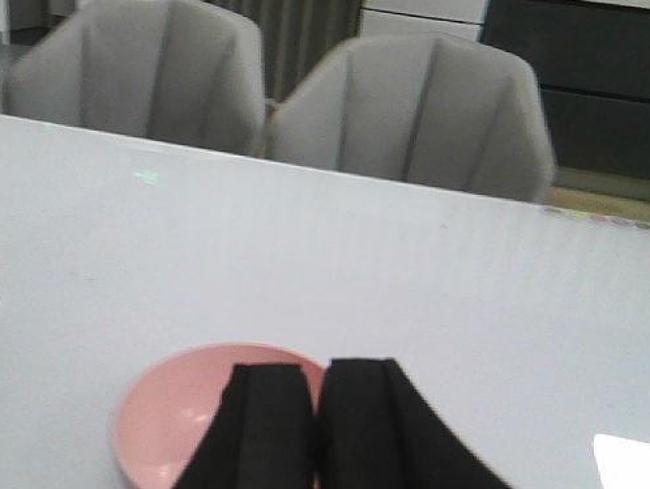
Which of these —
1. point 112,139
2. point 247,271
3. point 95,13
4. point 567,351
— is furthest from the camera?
point 95,13

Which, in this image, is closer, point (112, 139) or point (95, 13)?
point (112, 139)

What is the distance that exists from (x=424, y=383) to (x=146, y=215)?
1.231ft

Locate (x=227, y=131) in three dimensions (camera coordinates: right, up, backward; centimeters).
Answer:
(-17.2, 20.0, -113.0)

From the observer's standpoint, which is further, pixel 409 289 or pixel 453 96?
pixel 453 96

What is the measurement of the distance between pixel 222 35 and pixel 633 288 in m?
0.822

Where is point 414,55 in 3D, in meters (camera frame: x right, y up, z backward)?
(0.160, 0.338, -1.157)

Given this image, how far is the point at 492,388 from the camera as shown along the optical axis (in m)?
0.503

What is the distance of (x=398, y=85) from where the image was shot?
3.797 feet

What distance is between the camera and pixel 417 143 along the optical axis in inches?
46.07

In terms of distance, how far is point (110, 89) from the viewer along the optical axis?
47.51 inches

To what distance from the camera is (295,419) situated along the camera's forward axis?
0.326 feet

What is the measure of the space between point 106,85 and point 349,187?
0.607 m

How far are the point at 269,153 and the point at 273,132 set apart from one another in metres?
0.037

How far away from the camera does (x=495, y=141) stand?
42.76 inches

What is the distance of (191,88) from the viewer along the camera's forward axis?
118.9 cm

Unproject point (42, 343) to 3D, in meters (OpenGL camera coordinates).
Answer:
(-0.213, -0.074, -0.481)

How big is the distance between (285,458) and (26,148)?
0.875m

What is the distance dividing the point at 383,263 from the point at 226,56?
651mm

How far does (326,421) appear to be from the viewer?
0.343ft

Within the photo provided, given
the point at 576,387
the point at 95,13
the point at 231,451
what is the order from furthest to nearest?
the point at 95,13 → the point at 576,387 → the point at 231,451

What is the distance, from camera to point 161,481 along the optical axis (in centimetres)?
37.2

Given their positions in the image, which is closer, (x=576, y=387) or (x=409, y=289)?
(x=576, y=387)
